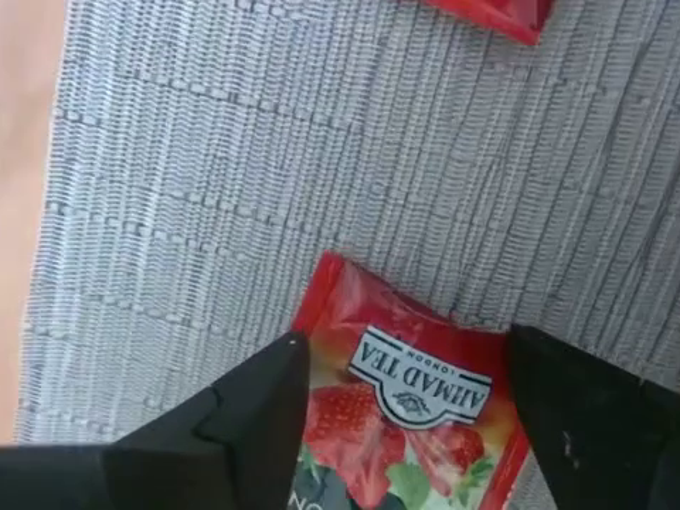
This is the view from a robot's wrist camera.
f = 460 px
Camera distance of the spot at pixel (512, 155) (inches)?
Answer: 3.4in
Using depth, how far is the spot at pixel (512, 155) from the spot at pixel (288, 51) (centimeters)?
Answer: 4.8cm
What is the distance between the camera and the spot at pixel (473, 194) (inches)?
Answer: 3.5in
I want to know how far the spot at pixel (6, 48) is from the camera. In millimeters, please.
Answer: 99mm
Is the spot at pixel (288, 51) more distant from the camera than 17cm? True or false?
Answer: False
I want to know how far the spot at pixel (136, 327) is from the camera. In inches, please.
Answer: 4.3in
